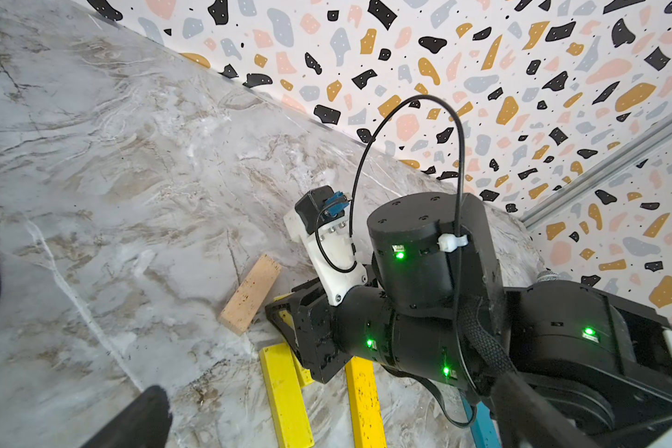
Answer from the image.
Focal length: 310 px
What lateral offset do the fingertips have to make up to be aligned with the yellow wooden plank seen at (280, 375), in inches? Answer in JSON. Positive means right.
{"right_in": -1.5}
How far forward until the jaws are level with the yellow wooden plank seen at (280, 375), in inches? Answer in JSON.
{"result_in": 5.6}
